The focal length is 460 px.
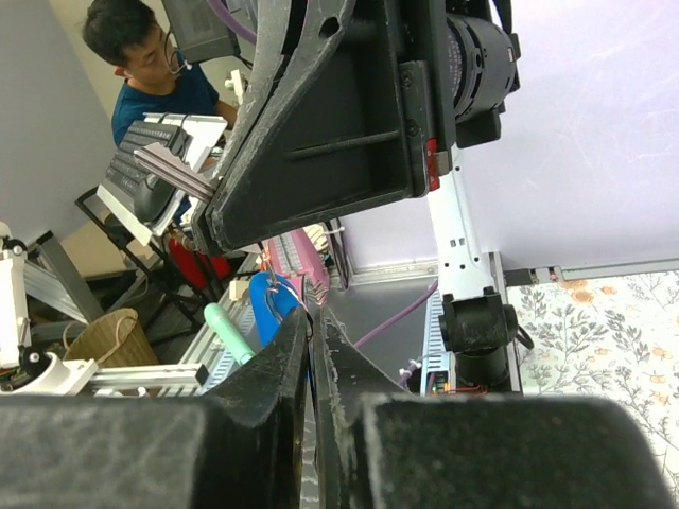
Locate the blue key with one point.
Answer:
[267,300]

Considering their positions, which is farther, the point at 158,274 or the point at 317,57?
the point at 158,274

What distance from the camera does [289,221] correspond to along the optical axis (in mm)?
152

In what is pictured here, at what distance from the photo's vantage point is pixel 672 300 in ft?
2.183

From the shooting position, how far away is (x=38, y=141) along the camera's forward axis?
6.650 feet

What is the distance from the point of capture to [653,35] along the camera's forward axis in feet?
2.139

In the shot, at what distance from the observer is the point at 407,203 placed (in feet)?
2.836

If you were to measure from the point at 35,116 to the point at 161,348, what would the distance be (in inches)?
50.45

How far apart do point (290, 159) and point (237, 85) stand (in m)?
1.745

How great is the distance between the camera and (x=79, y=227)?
2.190 meters

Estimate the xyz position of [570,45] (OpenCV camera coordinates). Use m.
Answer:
(0.330, -0.301, 0.676)

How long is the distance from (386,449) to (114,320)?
2.341 metres

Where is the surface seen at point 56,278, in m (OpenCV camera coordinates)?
(-1.355, 0.114, 2.110)

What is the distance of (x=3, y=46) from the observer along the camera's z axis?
1.926m

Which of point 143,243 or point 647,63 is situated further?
point 647,63

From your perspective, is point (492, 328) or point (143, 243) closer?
point (492, 328)

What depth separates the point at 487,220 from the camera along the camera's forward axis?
84.7 centimetres

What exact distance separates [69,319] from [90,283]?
1.961 ft
